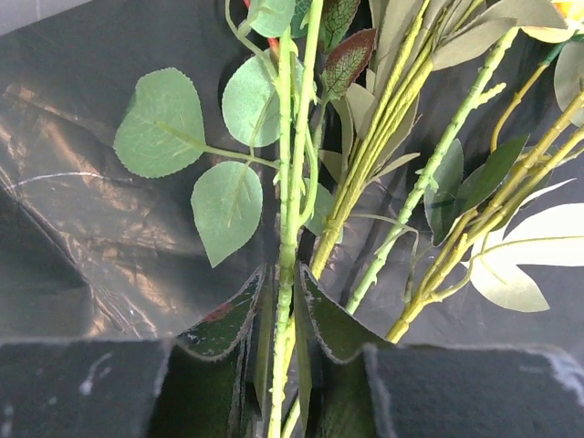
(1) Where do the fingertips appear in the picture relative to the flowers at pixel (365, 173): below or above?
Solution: Below
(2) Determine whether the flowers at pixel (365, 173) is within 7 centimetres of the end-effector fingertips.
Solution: Yep
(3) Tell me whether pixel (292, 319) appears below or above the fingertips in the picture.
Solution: Below
